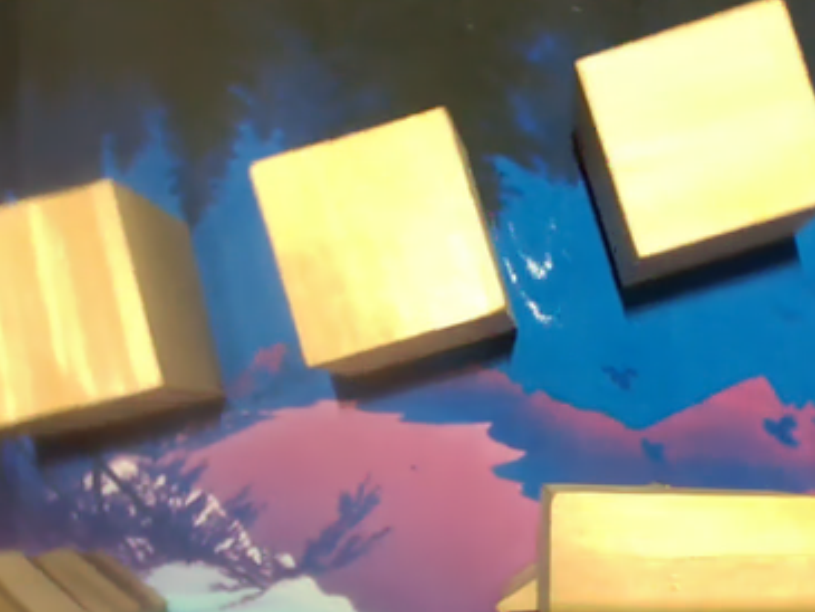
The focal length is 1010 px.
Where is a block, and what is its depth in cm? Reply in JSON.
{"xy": [385, 255], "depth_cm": 28.3}
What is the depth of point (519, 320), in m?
0.34
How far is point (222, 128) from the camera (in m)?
0.34
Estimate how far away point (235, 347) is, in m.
0.34
